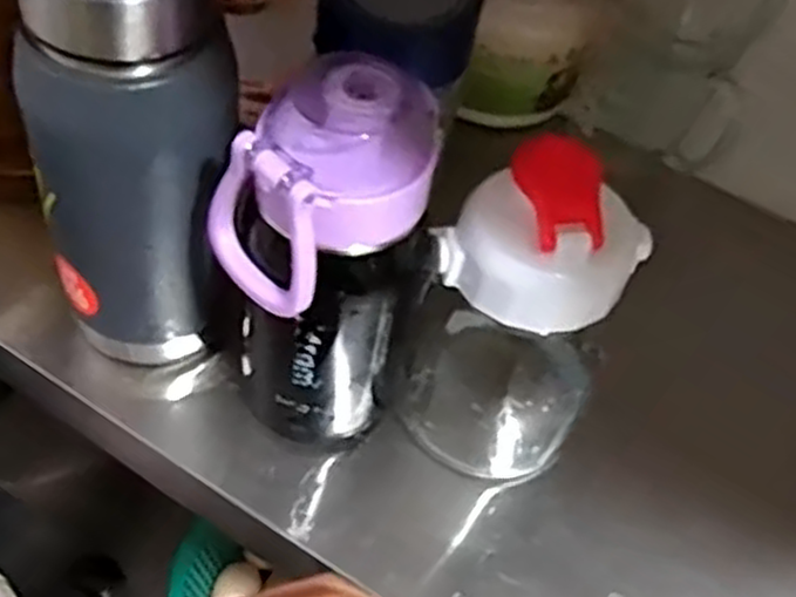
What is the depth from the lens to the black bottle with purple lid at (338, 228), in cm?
39.3
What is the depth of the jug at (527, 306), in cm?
42.1
